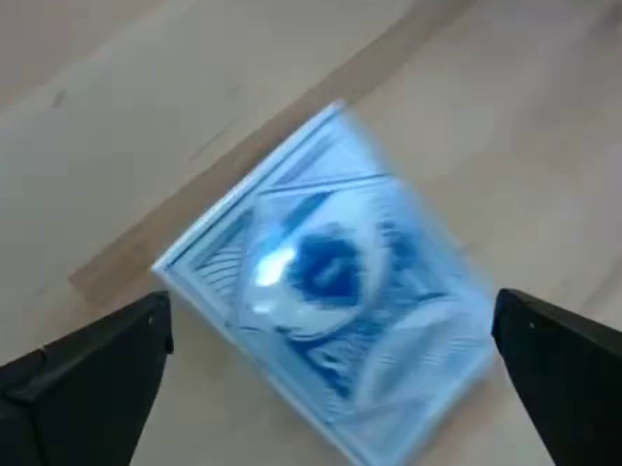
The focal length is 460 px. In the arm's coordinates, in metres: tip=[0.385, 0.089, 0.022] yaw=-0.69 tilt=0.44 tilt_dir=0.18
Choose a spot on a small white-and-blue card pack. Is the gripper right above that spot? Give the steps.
Small white-and-blue card pack: at (317, 266)
Spot straight below the gripper: (319, 300)
Gap right in the picture ≈ -0.001 m
Gap up in the picture ≈ 0.009 m
Picture right, in the arm's axes = (cos(yaw), sin(yaw)) = (cos(-0.69), sin(-0.69)) = (0.771, -0.637)
Picture up, in the arm's axes = (-sin(yaw), cos(yaw)) = (0.637, 0.771)
Move = gap right × picture right + gap up × picture up = -0.001 × (0.771, -0.637) + 0.009 × (0.637, 0.771) = (0.005, 0.008) m
Goal = tip + move = (0.385, 0.089) + (0.005, 0.008) = (0.390, 0.097) m
Length of the move = √(0.005² + 0.008²) = 0.009 m
Lined up (within 0.02 m)? 0.009 < 0.02, so yes
